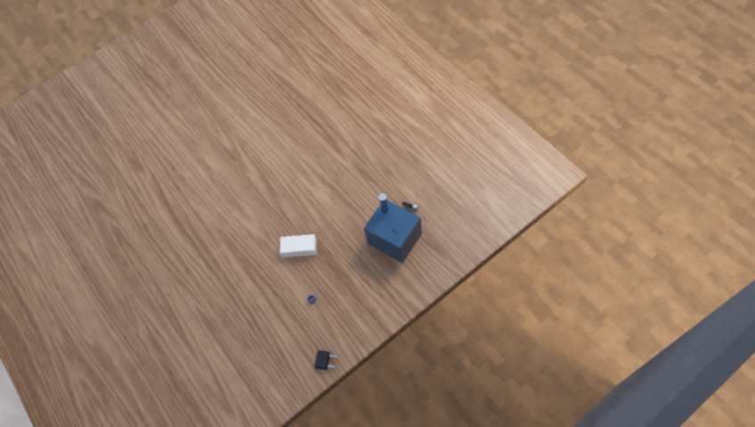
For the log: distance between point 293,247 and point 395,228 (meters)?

approximately 0.220 m

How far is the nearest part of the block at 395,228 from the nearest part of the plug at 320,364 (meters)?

approximately 0.226 m

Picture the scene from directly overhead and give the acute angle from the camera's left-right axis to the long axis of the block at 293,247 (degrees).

approximately 3°

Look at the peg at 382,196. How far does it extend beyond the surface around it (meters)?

approximately 0.055 m

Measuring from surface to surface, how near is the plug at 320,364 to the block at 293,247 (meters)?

approximately 0.202 m

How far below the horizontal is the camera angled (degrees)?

approximately 62°

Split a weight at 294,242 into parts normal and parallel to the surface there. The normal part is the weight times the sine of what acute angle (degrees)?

approximately 90°

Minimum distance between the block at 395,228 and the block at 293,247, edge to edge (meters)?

approximately 0.107 m

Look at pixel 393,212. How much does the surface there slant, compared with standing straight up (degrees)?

approximately 90°

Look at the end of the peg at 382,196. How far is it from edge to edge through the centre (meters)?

approximately 0.015 m

